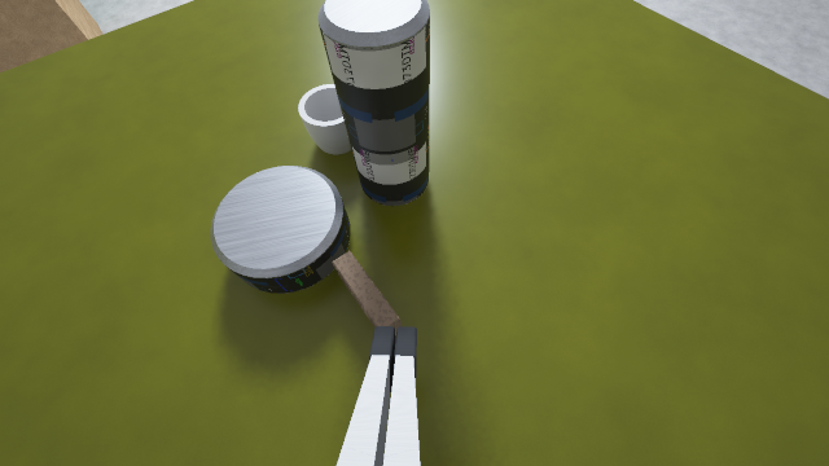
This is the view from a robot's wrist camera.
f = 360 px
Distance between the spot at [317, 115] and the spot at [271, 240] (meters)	0.13m
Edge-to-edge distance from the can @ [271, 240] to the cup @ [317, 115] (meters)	0.03m
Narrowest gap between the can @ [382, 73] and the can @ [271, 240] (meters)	0.02m
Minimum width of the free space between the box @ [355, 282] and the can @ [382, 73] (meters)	0.05m
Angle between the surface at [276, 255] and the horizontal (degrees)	0 degrees
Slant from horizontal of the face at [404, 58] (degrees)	90 degrees
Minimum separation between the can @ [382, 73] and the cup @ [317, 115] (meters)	0.02m
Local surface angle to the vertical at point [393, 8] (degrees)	90 degrees
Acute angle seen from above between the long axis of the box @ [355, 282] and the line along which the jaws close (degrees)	52 degrees
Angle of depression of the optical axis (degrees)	61 degrees
